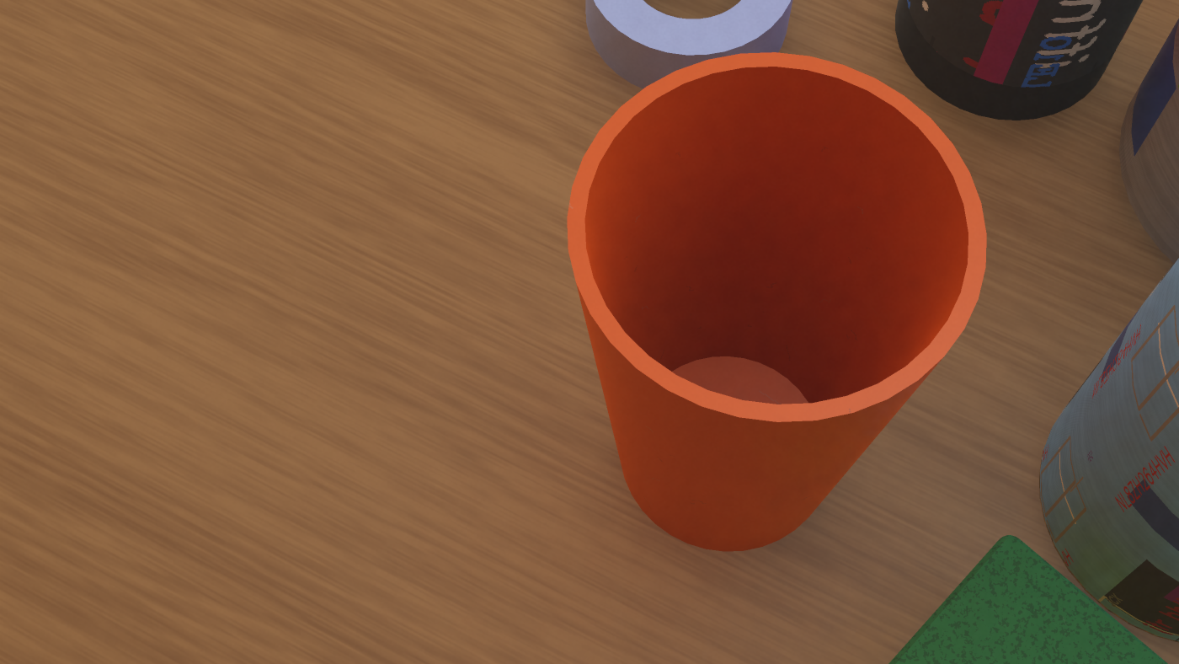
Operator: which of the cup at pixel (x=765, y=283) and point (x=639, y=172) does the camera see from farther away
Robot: The cup at pixel (x=765, y=283).
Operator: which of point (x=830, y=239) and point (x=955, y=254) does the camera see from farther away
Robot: Point (x=830, y=239).
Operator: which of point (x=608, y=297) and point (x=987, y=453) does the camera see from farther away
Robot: Point (x=987, y=453).
